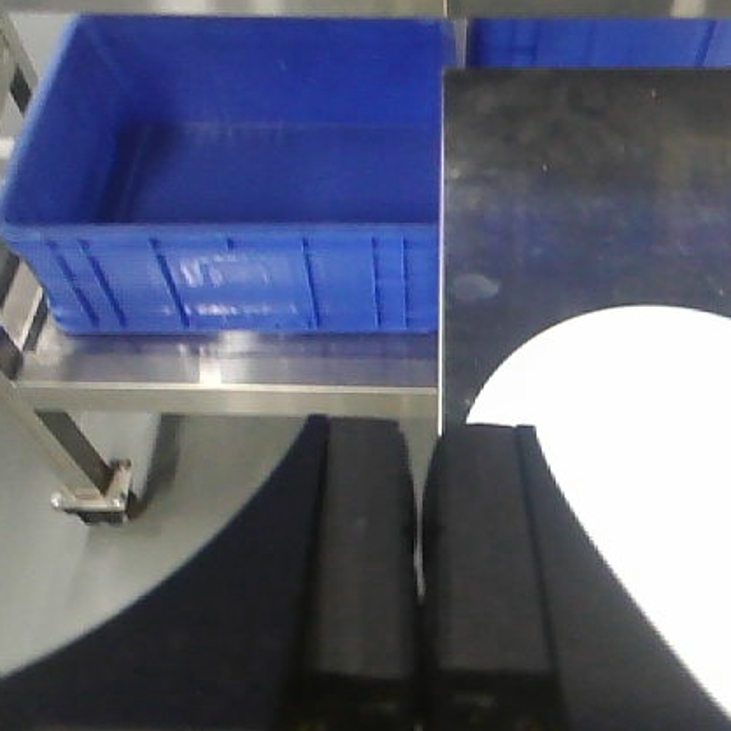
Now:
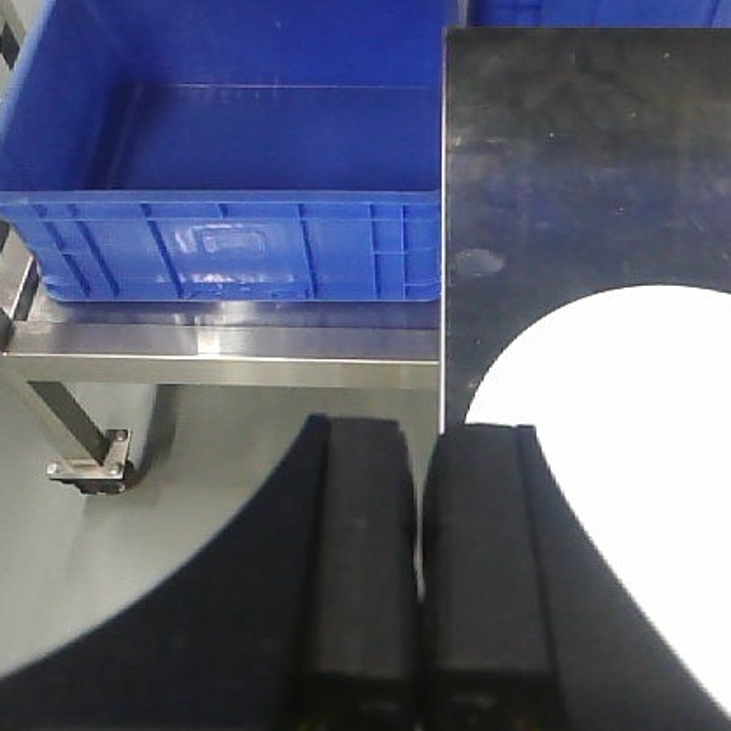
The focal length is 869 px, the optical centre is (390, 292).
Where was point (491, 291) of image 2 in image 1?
[487, 313]
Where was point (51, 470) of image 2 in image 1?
[55, 500]
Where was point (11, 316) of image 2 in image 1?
[20, 347]
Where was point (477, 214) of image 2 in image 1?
[474, 242]
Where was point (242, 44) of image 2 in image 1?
[248, 85]
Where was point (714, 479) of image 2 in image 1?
[701, 491]
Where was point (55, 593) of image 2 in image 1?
[56, 626]
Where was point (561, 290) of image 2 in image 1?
[555, 312]
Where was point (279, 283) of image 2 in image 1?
[282, 313]
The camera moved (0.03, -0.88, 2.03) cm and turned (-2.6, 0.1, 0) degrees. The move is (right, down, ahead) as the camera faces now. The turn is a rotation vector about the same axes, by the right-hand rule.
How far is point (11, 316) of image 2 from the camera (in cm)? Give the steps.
In image 1: (20, 347)
Lens distortion: small
Without the rotation = (20, 347) rotated by (2.6, -0.1, 0) degrees = (19, 308)
Shift in x = 19 - 11 = 8 px, too small to triangulate
Depth ≈ 89.1 cm
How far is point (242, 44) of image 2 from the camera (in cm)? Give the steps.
In image 1: (248, 85)
Lens distortion: small
Without the rotation = (248, 85) rotated by (2.6, -0.1, 0) degrees = (245, 43)
Shift in x = 245 - 242 = 3 px, too small to triangulate
Depth ≈ 102.1 cm
